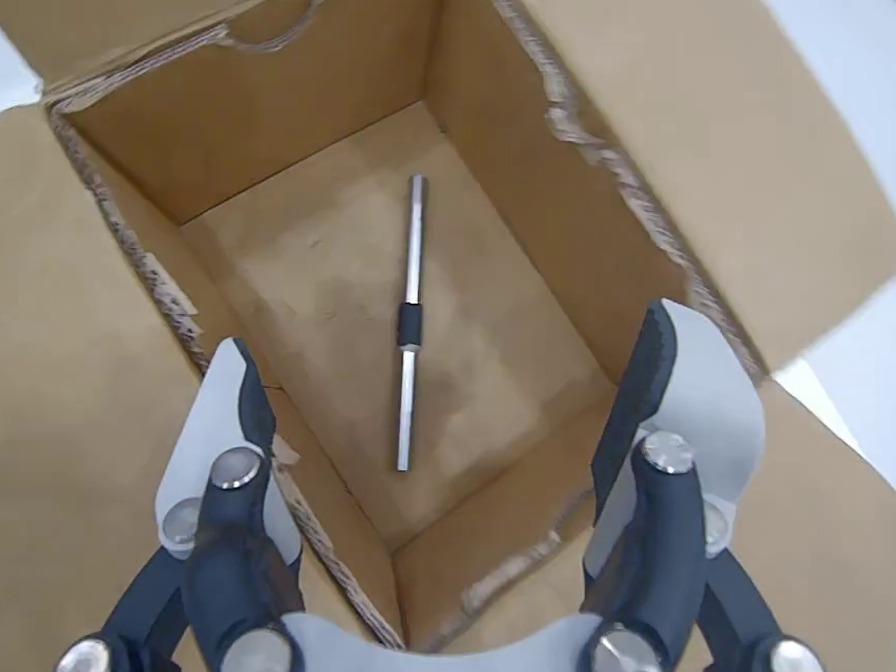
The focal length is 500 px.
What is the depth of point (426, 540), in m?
0.34
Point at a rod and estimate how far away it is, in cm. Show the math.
Pixel: (408, 315)
Opposite edges: (406, 470), (413, 175)
Size in pixels = sqrt((413 - 406)^2 + (470 - 175)^2) = 295 px
Actual size: about 22.2 cm
Depth = focal length * actual size / size in pixels = 500 * 22.2 / 295 = 37.6 cm
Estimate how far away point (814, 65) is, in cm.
126.8
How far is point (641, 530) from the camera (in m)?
0.07
